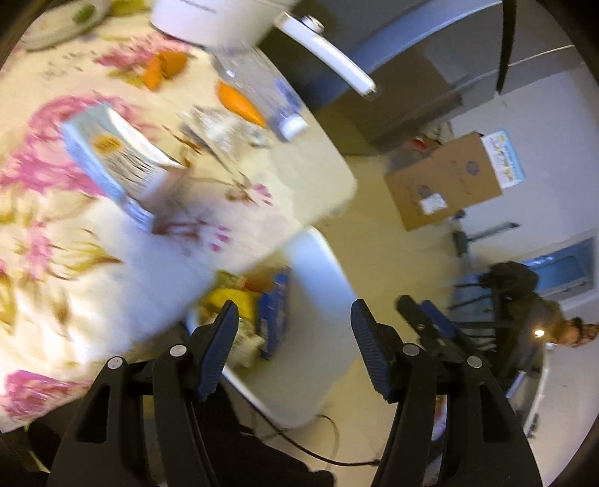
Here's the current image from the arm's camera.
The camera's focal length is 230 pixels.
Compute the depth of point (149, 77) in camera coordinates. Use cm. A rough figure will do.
16
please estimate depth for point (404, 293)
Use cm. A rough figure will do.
102
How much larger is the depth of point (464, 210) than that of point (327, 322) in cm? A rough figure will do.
156
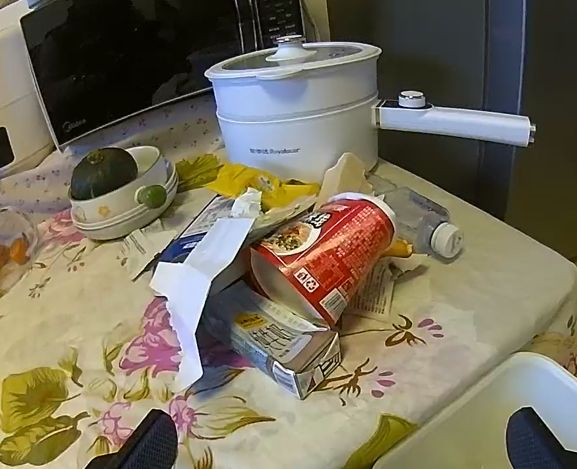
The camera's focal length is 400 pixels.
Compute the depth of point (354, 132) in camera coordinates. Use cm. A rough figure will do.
50
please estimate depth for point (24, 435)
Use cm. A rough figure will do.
29
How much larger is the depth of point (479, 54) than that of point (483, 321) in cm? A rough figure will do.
19
